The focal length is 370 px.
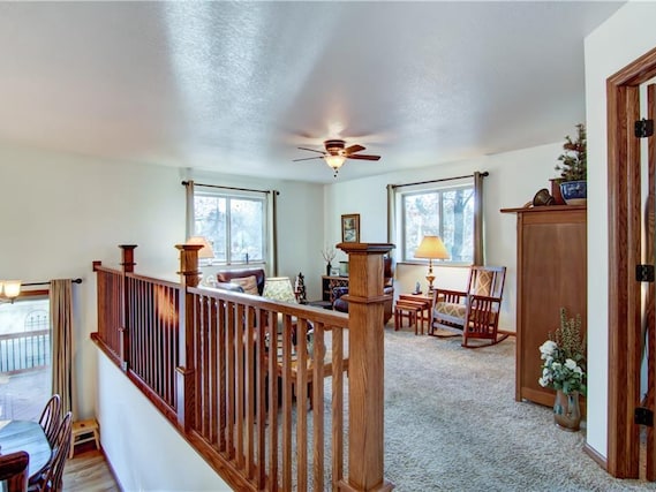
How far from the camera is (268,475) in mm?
1893

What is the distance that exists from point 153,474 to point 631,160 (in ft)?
12.2

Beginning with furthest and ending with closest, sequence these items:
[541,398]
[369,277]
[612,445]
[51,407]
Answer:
[51,407] > [541,398] > [612,445] > [369,277]

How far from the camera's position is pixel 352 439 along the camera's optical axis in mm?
1276

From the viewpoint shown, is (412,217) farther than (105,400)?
Yes

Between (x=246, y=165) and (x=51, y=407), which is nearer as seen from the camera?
(x=51, y=407)

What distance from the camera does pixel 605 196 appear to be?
6.00 feet

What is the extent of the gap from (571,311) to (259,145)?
337 cm

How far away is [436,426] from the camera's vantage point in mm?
2416

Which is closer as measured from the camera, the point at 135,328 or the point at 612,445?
the point at 612,445

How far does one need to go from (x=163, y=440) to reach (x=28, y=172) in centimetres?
360

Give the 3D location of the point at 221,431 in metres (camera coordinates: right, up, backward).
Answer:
(-0.61, -1.07, -2.11)

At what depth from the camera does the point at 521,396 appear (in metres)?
2.73

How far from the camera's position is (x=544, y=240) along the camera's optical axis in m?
2.57

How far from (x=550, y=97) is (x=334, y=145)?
193 cm

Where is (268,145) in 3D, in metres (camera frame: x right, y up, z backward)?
(-0.68, 1.14, -4.18)

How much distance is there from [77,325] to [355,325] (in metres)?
4.71

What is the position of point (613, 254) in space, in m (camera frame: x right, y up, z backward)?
(1.39, -0.04, -1.77)

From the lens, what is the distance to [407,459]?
2.07 m

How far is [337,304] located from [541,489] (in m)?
3.95

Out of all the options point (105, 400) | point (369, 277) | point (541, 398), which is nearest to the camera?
point (369, 277)

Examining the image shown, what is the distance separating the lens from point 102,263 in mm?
4756

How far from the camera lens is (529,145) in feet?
14.3
